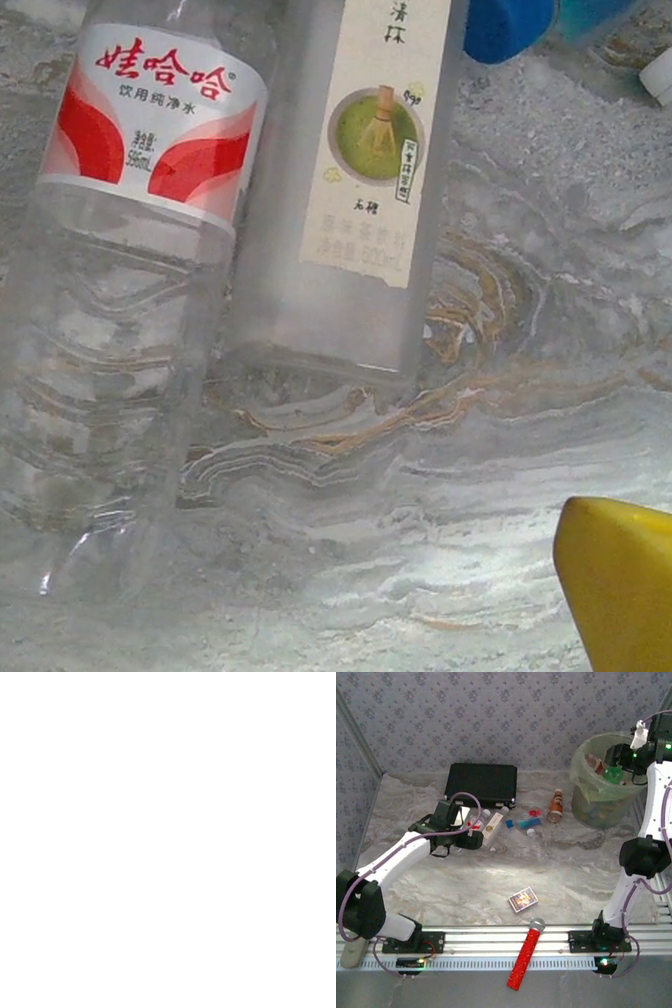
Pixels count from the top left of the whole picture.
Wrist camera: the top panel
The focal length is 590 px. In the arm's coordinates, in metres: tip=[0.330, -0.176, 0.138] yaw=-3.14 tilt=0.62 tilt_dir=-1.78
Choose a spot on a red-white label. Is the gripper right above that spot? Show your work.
Red-white label: pixel (151, 129)
Where the gripper would land: (210, 463)
Error right in the picture ~ -0.022 m
Error up in the picture ~ 0.094 m
Picture right, in the arm's axes = (cos(yaw), sin(yaw)) = (cos(-3.14), sin(-3.14)) = (-1.000, -0.002)
Picture up, in the arm's axes = (-sin(yaw), cos(yaw)) = (0.002, -1.000)
Move = error right * picture right + error up * picture up = -0.022 * (-1.000, -0.002) + 0.094 * (0.002, -1.000) = (0.022, -0.094) m
Target = tip + move = (0.330, -0.176) + (0.022, -0.094) = (0.352, -0.270) m
Distance to move = sqrt(0.022**2 + (-0.094)**2) = 0.097 m
Lined up (within 0.02 m)? 0.097 >= 0.02, so no
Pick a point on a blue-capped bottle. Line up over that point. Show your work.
Blue-capped bottle: pixel (508, 12)
Where the gripper would land: (210, 463)
Error right in the picture ~ 0.098 m
Error up in the picture ~ 0.156 m
Picture right, in the arm's axes = (cos(yaw), sin(yaw)) = (cos(-3.14), sin(-3.14)) = (-1.000, -0.002)
Picture up, in the arm's axes = (-sin(yaw), cos(yaw)) = (0.002, -1.000)
Move = error right * picture right + error up * picture up = 0.098 * (-1.000, -0.002) + 0.156 * (0.002, -1.000) = (-0.098, -0.156) m
Target = tip + move = (0.330, -0.176) + (-0.098, -0.156) = (0.232, -0.332) m
Distance to move = sqrt((-0.098)**2 + (-0.156)**2) = 0.184 m
Lined up to begin with (within 0.02 m)? 0.184 >= 0.02, so no
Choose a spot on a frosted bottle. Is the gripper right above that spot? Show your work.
Frosted bottle: pixel (356, 180)
Where the gripper would land: (210, 463)
Error right in the picture ~ 0.036 m
Error up in the picture ~ 0.085 m
Picture right, in the arm's axes = (cos(yaw), sin(yaw)) = (cos(-3.14), sin(-3.14)) = (-1.000, -0.002)
Picture up, in the arm's axes = (-sin(yaw), cos(yaw)) = (0.002, -1.000)
Move = error right * picture right + error up * picture up = 0.036 * (-1.000, -0.002) + 0.085 * (0.002, -1.000) = (-0.036, -0.085) m
Target = tip + move = (0.330, -0.176) + (-0.036, -0.085) = (0.294, -0.261) m
Distance to move = sqrt((-0.036)**2 + (-0.085)**2) = 0.092 m
Lined up (within 0.02 m)? 0.092 >= 0.02, so no
